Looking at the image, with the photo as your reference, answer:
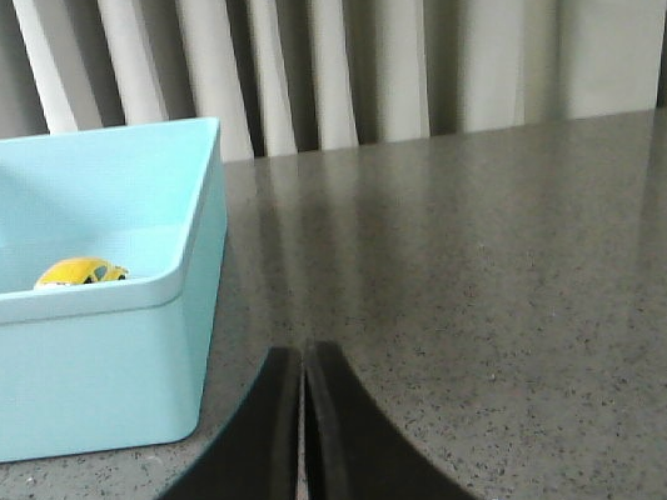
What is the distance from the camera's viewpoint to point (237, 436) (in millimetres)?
82

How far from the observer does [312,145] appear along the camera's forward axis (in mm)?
797

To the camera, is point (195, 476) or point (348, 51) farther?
point (348, 51)

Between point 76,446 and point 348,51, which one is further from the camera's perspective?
point 348,51

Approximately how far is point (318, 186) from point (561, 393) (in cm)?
37.8

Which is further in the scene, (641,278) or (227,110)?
(227,110)

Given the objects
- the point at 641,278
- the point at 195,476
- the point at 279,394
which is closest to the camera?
the point at 195,476

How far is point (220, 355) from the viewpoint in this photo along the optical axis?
39.6cm

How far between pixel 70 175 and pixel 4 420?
12.18 inches

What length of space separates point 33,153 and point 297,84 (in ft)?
1.08

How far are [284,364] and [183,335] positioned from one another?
0.669ft

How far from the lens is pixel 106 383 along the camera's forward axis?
301mm

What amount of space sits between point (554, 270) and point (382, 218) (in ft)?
0.55

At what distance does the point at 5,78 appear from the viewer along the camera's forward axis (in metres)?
0.73

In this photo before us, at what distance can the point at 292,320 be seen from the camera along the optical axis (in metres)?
0.43

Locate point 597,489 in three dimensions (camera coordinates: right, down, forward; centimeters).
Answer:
(11.8, 10.7, 28.3)

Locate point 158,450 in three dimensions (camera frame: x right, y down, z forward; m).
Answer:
(-0.092, 0.105, 0.325)

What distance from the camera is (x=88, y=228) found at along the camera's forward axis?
23.09 inches

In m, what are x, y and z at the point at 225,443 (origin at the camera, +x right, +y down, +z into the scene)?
(-0.014, 0.025, 0.080)

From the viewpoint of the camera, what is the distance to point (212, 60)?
71.9cm

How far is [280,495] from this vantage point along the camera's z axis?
0.07 m

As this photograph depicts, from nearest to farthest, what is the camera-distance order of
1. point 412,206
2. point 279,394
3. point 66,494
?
point 279,394, point 66,494, point 412,206

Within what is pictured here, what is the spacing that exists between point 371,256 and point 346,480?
0.43 meters
